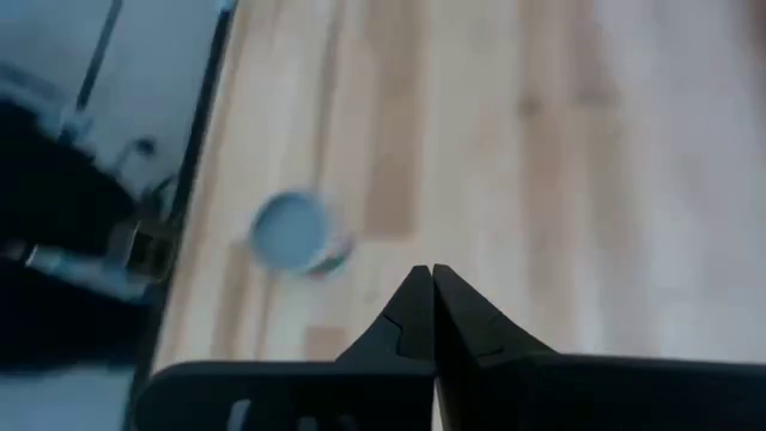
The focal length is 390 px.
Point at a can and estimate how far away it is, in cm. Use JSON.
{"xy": [302, 243], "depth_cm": 28.7}
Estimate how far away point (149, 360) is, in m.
0.347
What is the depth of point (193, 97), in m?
0.428
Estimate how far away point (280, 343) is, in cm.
32.2
